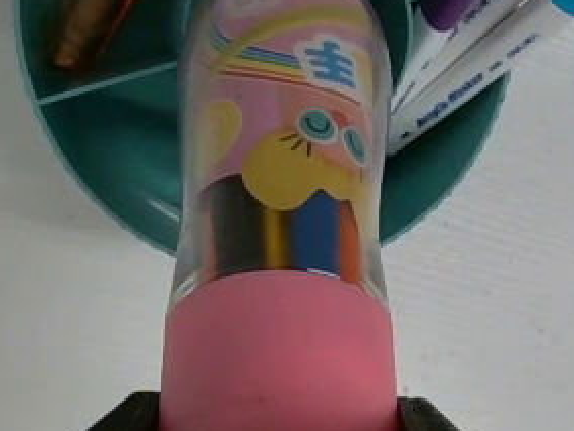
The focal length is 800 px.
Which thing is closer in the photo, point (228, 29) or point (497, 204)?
point (228, 29)

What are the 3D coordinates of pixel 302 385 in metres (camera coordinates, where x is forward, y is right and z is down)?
(0.127, 0.002, 0.027)

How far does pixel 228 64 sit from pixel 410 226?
4.42 inches

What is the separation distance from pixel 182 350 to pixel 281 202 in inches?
1.28

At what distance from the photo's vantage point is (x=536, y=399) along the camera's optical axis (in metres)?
0.405

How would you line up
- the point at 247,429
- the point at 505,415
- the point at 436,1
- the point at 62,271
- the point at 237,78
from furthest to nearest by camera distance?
the point at 505,415, the point at 62,271, the point at 436,1, the point at 237,78, the point at 247,429

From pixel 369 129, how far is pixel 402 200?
0.103 meters

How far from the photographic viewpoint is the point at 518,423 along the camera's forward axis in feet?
1.332

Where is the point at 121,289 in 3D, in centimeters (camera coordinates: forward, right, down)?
(34.6, -7.2, 3.3)

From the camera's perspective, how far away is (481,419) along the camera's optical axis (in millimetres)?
401

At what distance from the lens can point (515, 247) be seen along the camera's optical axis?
379 millimetres

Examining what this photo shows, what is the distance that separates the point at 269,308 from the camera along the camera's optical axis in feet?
0.436

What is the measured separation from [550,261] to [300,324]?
284mm

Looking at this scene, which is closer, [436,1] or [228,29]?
[228,29]

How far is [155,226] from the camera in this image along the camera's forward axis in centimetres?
25.7

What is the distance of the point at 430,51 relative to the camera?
0.246m

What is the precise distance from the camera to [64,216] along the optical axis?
0.334 metres

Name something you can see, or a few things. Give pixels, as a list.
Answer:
- teal cup (115, 151)
